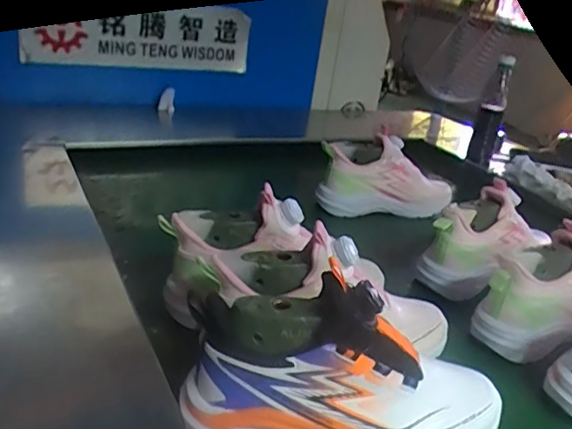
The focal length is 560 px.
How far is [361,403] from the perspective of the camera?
43.5 cm

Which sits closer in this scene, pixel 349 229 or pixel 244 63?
pixel 349 229

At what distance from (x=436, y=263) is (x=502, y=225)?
98 mm

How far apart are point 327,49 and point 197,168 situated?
1.356 ft

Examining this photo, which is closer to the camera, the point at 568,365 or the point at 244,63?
the point at 568,365

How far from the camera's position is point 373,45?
1.29 m

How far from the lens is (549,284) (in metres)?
0.58

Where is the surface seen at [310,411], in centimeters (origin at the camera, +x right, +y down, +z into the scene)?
(1.9, 15.1, 43.0)

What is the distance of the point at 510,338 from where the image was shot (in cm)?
59.1

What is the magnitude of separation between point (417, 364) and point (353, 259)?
11.1 cm

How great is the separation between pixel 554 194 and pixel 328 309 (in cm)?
73.9

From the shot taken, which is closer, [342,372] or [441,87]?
[342,372]

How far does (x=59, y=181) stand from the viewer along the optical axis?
125.6cm

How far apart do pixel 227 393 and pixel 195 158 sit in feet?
2.37

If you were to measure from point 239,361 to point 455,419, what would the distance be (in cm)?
18.2

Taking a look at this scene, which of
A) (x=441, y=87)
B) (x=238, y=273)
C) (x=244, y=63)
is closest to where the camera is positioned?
(x=238, y=273)

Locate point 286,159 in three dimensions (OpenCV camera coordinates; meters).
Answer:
(0.001, -0.122, 1.238)

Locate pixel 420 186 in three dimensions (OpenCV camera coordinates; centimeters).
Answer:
(22.1, -4.6, 92.2)

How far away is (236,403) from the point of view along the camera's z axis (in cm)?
42.8

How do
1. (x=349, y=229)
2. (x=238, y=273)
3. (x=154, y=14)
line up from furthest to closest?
(x=154, y=14), (x=349, y=229), (x=238, y=273)

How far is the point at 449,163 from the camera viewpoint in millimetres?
1277

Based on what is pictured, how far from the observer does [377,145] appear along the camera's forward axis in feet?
2.87

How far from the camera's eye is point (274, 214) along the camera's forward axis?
0.57 metres
